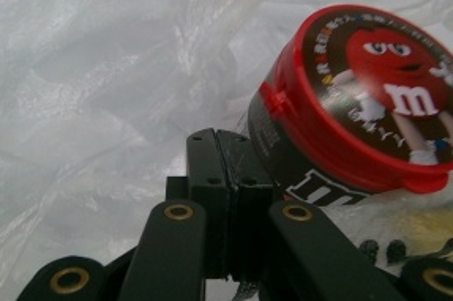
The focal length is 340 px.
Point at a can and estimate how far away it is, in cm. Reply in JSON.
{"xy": [366, 123], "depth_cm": 9.3}
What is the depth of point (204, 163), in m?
0.09
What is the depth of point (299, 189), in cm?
11.8
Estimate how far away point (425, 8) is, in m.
0.27
